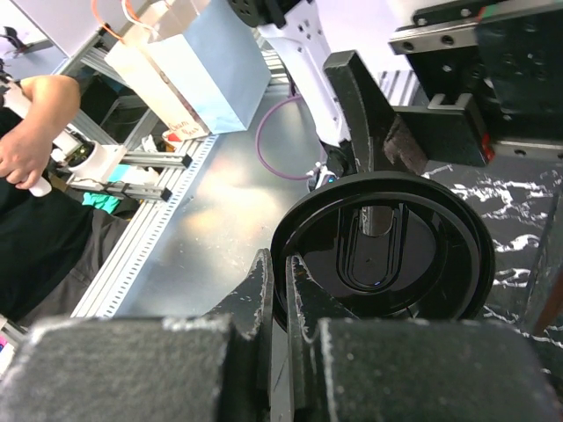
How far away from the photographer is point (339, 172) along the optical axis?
56.9cm

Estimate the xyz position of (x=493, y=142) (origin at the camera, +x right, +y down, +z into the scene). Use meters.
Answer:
(0.116, -0.040, 0.190)

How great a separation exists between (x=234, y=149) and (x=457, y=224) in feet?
2.525

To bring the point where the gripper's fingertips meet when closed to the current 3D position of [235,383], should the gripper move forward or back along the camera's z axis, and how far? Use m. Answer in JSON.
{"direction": "back", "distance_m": 0.094}

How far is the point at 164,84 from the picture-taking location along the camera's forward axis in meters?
0.799

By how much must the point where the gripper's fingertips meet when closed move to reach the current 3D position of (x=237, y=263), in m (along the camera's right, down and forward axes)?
(-0.090, 0.074, 0.512)

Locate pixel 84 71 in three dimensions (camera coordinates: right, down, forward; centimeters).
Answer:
(-143.2, -102.0, 242.8)

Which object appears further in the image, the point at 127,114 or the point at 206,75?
the point at 127,114

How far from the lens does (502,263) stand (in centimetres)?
48.2

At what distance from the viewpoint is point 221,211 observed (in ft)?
2.479

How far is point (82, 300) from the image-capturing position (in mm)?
769

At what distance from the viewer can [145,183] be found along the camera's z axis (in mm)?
887

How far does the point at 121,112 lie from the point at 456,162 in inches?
110.08

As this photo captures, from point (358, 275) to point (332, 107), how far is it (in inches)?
14.49

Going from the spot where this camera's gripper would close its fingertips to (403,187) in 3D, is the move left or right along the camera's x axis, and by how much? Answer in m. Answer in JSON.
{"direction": "right", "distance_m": 0.047}

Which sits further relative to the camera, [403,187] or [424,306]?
[424,306]

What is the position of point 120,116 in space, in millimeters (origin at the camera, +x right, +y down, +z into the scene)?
(-1212, -727, 2530)

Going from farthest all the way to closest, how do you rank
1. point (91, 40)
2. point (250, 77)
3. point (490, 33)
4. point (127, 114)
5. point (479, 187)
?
1. point (127, 114)
2. point (91, 40)
3. point (250, 77)
4. point (479, 187)
5. point (490, 33)

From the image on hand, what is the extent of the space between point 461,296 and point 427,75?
113 mm

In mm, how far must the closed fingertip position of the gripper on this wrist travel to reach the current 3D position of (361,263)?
36

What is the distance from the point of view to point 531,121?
6.46 inches

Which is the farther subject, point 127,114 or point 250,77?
point 127,114

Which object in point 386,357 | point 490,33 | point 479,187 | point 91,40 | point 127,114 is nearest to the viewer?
point 386,357

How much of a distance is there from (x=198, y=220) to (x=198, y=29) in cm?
39.8

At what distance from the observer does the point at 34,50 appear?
2.149 meters

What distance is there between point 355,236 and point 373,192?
0.022m

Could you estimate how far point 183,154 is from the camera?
2.888ft
